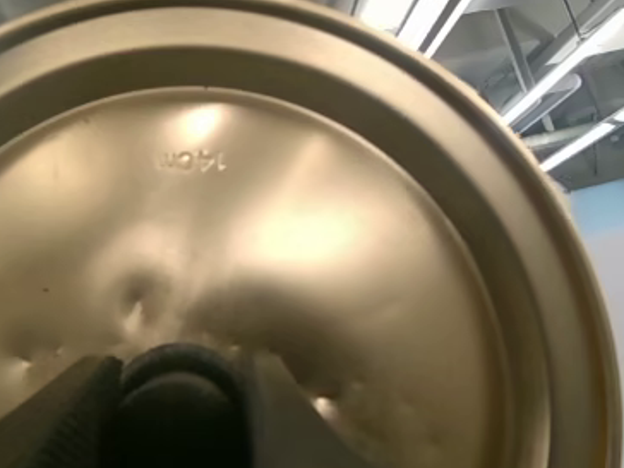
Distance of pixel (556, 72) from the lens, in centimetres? About 363.0 cm from the camera.
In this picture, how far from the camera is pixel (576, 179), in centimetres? Maybe 496.2 cm.
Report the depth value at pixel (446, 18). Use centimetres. 241.2 cm, roughly.
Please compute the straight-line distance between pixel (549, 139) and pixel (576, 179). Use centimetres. Around 52.0 cm.
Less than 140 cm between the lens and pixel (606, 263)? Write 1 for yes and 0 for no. 1
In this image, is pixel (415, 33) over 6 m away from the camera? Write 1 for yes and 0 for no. 0
